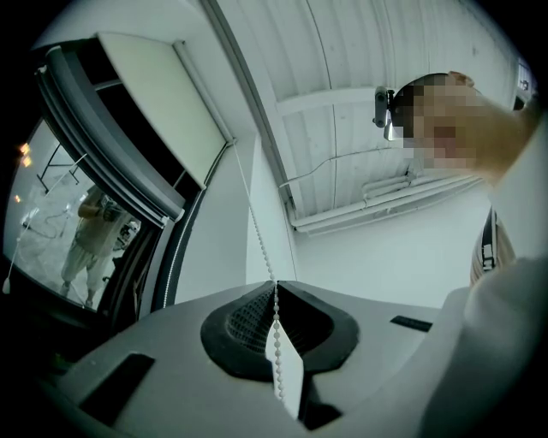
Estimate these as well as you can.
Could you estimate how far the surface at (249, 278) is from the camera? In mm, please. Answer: about 271 mm
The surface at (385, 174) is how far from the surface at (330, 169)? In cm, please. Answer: about 95 cm
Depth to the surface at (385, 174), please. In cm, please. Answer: about 152 cm
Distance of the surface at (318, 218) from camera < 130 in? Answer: yes
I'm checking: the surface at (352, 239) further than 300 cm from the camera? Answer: no
